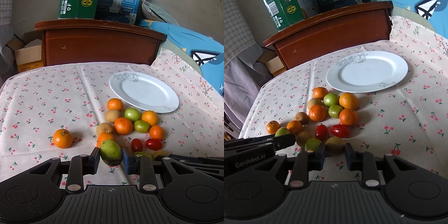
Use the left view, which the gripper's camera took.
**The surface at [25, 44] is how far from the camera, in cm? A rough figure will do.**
The depth of the surface at [25, 44] is 56 centimeters.

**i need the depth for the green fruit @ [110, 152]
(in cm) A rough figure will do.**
The distance between the lens and the green fruit @ [110, 152] is 13 centimeters.

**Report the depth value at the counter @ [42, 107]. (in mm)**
The counter @ [42, 107] lies at roughly 248 millimeters from the camera.

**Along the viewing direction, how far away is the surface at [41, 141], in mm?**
In camera coordinates, the surface at [41, 141] has a depth of 186 millimeters.

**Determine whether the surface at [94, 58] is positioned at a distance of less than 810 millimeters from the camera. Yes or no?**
yes

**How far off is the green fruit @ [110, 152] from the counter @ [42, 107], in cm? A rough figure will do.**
As the crow flies, the counter @ [42, 107] to the green fruit @ [110, 152] is 19 centimeters.

